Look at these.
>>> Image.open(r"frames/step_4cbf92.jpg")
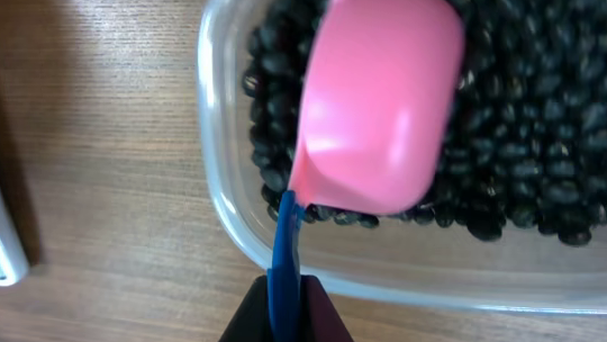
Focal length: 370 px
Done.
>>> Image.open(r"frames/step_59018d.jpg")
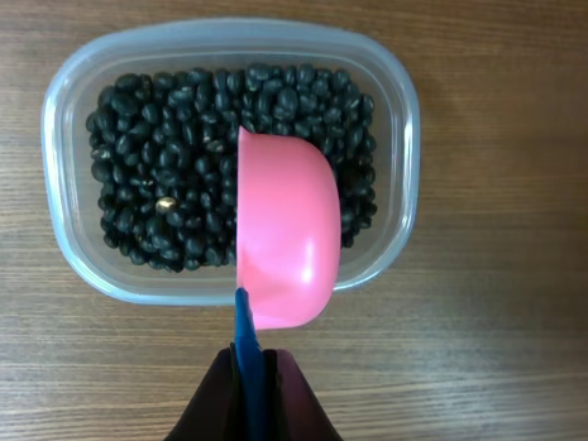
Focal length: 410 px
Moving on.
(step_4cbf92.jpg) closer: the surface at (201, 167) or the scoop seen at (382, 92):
The scoop seen at (382, 92)
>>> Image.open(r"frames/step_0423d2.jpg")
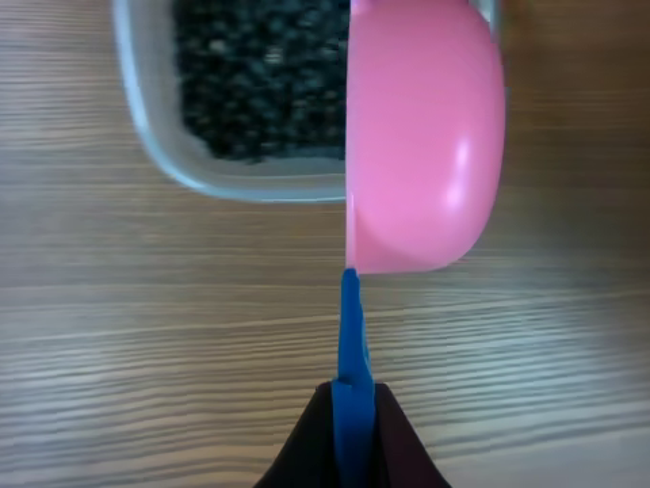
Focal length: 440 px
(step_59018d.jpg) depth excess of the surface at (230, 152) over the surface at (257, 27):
4 cm
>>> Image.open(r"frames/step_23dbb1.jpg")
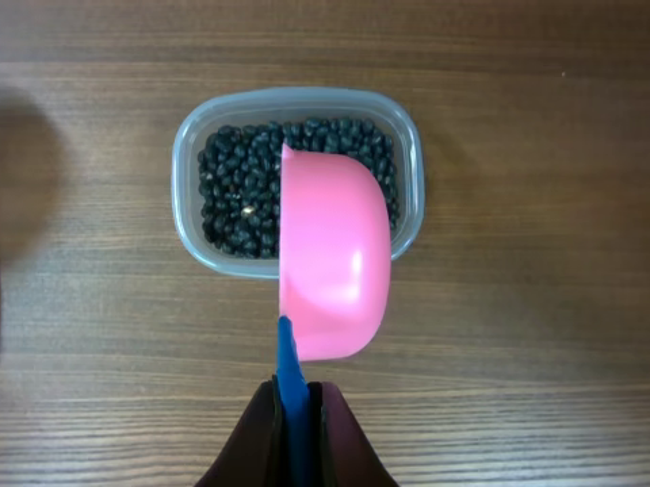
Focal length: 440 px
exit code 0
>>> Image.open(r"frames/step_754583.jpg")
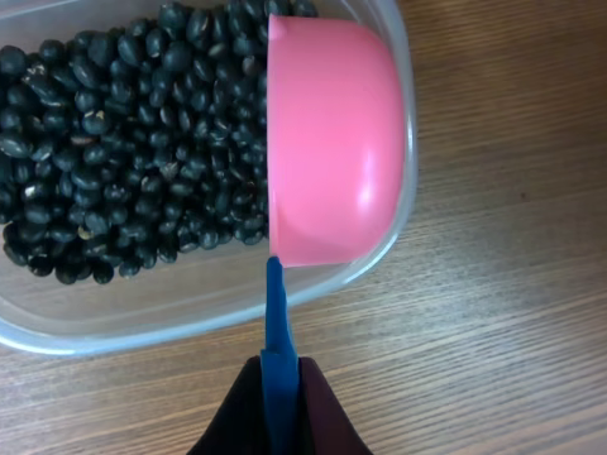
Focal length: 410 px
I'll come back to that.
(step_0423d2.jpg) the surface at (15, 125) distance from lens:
26 cm
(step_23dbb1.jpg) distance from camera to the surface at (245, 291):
35 cm
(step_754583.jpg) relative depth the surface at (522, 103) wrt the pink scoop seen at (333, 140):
12 cm
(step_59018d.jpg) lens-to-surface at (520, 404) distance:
32 cm
